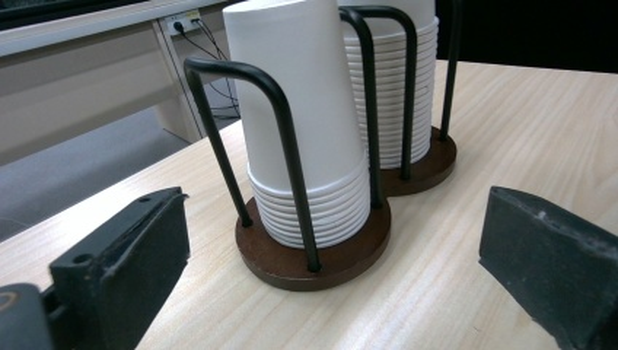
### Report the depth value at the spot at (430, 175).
around 0.235 m

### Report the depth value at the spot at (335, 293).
around 0.179 m

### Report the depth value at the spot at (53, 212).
around 1.411 m

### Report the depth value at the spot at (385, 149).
around 0.238 m

